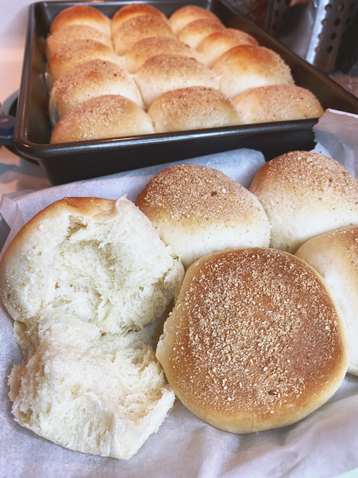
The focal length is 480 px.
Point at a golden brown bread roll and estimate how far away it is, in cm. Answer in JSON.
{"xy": [254, 340], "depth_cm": 20.3}
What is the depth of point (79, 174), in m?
0.271
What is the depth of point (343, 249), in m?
0.226
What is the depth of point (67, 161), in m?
0.260
